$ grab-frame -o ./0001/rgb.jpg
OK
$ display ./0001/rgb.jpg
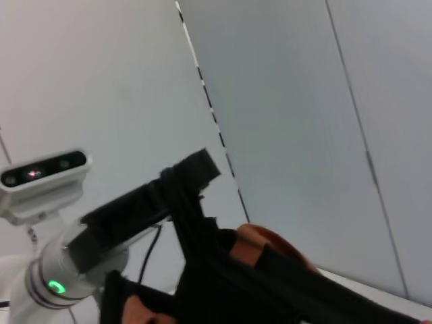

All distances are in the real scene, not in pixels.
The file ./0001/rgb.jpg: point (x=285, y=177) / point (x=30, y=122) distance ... 497 millimeters.
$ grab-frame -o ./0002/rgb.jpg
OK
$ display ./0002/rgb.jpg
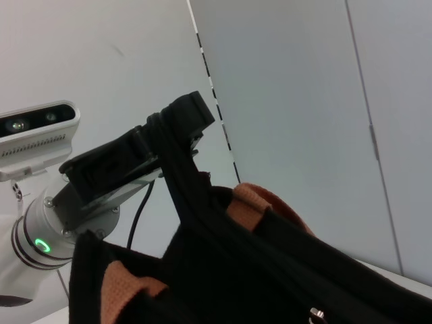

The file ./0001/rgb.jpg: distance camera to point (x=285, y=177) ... 807 millimeters.
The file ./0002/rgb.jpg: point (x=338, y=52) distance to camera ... 595 millimeters.
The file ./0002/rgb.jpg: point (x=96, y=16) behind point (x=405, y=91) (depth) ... 268 millimeters.
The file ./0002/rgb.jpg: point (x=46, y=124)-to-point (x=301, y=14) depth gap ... 329 millimeters.
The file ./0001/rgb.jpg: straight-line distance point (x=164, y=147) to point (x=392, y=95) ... 500 millimeters.
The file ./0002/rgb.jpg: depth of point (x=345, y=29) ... 572 millimeters.
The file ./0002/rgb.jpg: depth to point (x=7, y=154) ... 286 millimeters.
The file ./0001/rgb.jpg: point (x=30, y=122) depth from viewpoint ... 775 millimeters.
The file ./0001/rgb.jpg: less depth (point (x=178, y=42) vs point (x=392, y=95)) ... Point (x=392, y=95).
